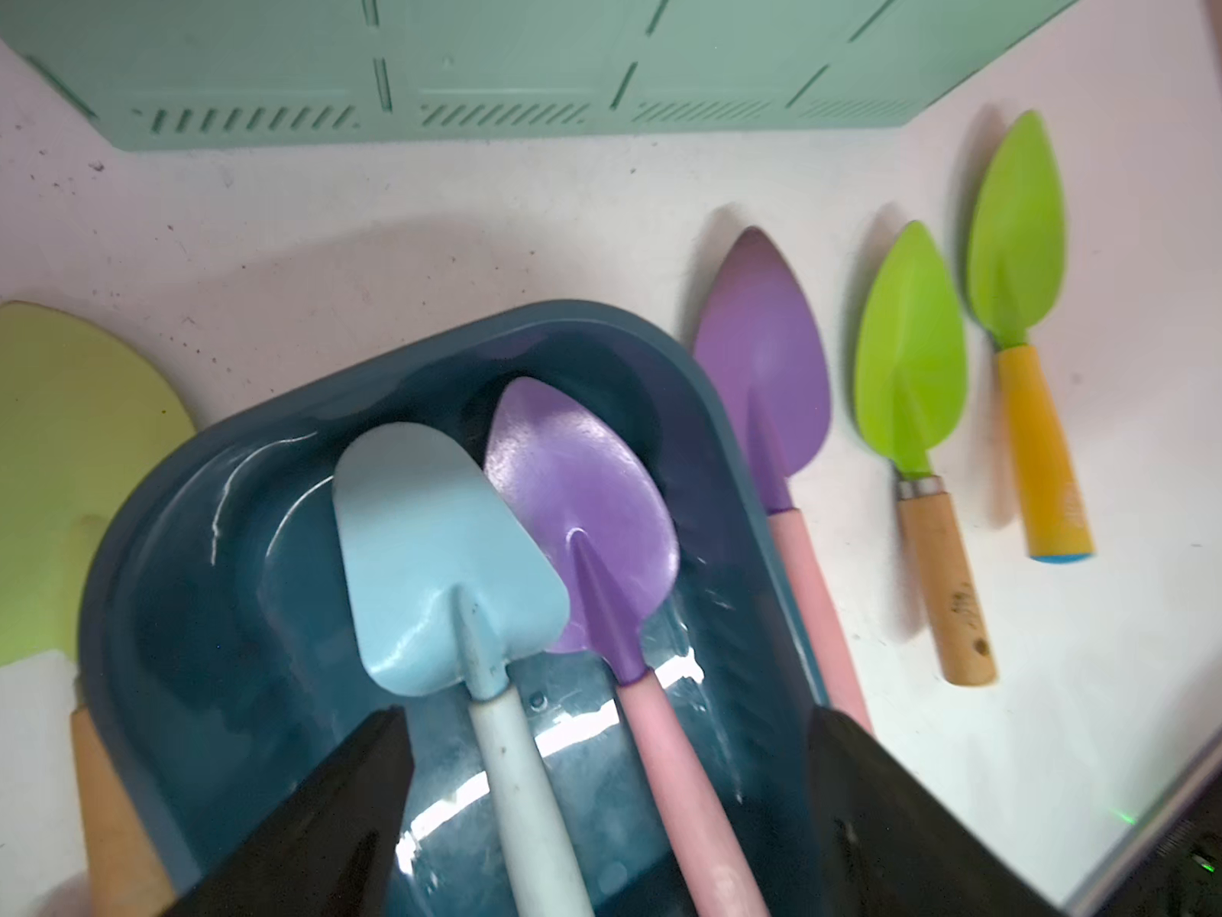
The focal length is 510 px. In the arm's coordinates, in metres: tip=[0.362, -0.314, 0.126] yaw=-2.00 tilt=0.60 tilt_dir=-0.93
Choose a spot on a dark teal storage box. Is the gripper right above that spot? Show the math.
Dark teal storage box: pixel (130, 571)
Spot straight below the gripper: (520, 612)
Offset right in the image ≈ -0.094 m
Offset up in the image ≈ 0.026 m
Image right, in the arm's axes = (cos(yaw), sin(yaw)) = (cos(-2.00), sin(-2.00)) = (-0.416, -0.909)
Image up, in the arm's axes = (-sin(yaw), cos(yaw)) = (0.909, -0.416)
Move = offset right * image right + offset up * image up = -0.094 * (-0.416, -0.909) + 0.026 * (0.909, -0.416) = (0.063, 0.075) m
New position = tip + move = (0.362, -0.314) + (0.063, 0.075) = (0.425, -0.239) m
Length of the move = sqrt(0.063^2 + 0.075^2) = 0.098 m
Lined up (within 0.02 m)? 0.098 >= 0.02, so no
